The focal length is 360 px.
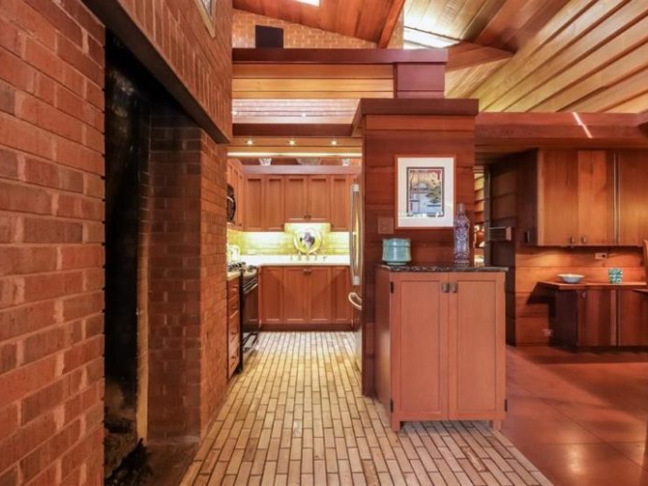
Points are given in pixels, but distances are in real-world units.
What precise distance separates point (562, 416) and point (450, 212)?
1.68m

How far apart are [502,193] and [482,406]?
337 centimetres

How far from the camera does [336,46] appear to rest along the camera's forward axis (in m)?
5.24

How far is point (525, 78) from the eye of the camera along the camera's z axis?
5.39 m

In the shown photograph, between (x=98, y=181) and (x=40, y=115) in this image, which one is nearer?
(x=40, y=115)

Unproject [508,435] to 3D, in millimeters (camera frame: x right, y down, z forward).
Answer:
(1192, 1251, 2417)

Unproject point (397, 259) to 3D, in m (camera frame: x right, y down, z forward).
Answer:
(0.56, 0.13, 2.85)

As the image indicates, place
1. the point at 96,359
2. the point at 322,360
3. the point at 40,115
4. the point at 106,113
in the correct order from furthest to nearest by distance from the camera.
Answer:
the point at 322,360, the point at 106,113, the point at 96,359, the point at 40,115

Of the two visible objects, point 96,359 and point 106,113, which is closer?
point 96,359

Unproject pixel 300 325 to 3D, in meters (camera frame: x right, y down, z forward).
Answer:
(-0.36, 1.23, 5.42)

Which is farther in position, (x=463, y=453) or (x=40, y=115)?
(x=463, y=453)

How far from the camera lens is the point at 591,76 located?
4394 millimetres

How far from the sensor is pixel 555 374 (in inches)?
140

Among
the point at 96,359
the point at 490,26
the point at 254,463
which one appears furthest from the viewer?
the point at 490,26

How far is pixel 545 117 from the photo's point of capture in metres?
3.92

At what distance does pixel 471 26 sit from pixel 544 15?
83 centimetres

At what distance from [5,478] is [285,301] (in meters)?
4.63

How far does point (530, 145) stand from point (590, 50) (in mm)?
1363

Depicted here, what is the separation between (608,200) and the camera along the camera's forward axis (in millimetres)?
4362

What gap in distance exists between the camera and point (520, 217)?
15.1 ft

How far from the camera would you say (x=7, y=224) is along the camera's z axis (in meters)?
0.80

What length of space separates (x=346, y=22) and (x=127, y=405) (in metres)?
5.03

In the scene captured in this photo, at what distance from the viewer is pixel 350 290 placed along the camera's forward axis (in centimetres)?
549
